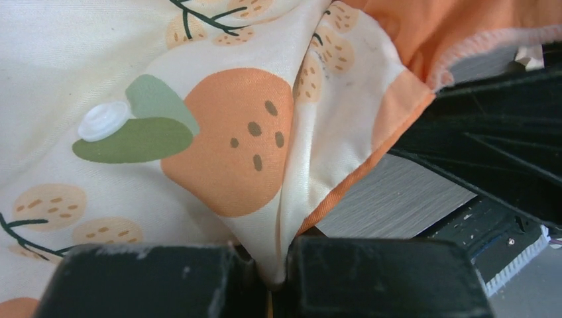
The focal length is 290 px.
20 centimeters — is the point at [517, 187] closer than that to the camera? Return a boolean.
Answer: True
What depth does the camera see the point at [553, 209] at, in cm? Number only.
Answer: 9
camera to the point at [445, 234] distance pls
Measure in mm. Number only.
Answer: 364
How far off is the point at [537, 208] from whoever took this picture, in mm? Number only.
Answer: 94
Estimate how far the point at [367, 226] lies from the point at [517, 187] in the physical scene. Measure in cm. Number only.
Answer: 23
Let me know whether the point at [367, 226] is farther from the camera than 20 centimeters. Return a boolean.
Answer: True
